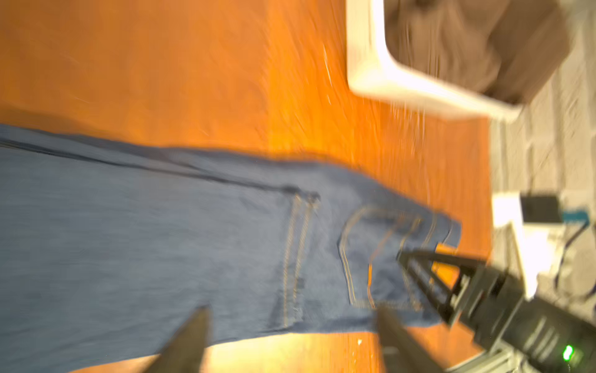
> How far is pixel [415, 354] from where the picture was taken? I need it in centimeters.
6.4cm.
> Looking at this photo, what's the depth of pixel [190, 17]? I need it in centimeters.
25.8cm.
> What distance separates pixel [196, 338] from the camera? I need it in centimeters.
8.0cm.
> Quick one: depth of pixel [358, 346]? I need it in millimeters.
339mm.
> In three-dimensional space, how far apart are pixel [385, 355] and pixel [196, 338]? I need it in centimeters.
7.4cm.
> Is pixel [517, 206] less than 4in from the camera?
Nope.
